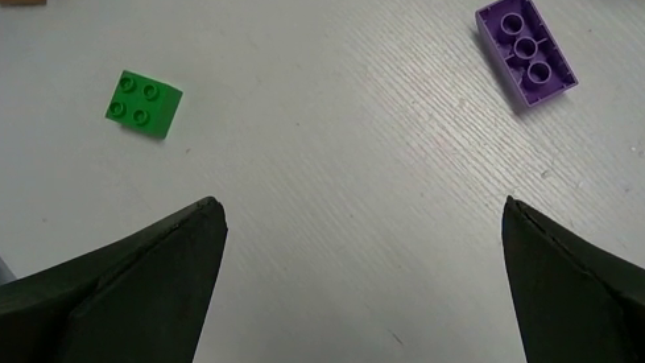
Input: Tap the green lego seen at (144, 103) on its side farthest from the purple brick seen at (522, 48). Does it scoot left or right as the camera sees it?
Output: Right.
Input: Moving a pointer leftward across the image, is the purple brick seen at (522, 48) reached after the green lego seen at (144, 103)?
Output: No.
